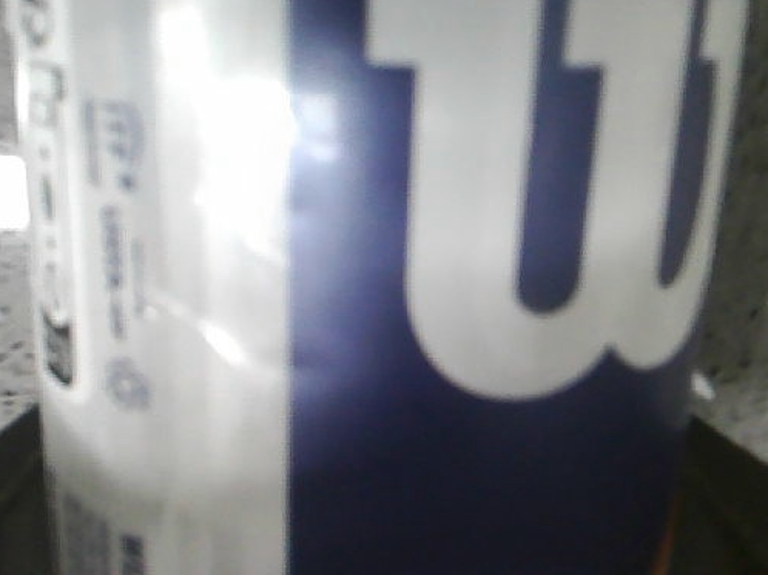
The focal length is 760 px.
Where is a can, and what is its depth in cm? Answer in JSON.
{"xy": [375, 104], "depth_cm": 5.0}
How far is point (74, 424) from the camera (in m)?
0.066
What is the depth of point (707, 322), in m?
0.150
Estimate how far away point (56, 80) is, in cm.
6.0
